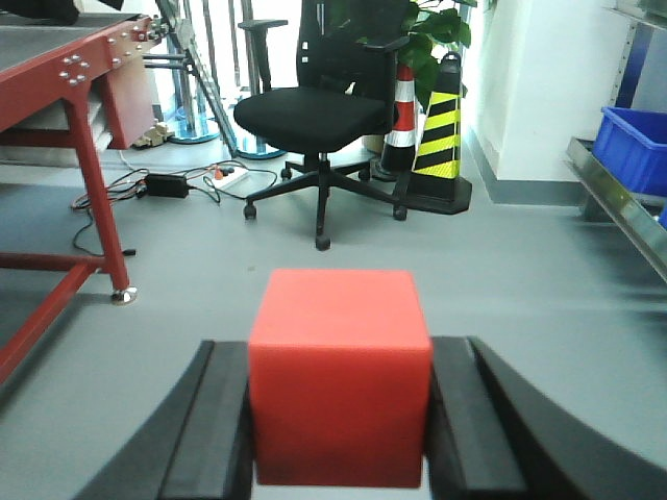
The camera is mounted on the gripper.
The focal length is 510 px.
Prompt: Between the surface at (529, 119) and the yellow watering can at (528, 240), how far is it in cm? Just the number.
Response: not in this picture

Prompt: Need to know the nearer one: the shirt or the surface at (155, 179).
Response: shirt not visible

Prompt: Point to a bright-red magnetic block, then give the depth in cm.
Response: (341, 376), 9 cm

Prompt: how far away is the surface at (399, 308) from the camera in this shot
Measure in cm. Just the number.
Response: 10

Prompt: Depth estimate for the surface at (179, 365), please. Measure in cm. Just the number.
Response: 143

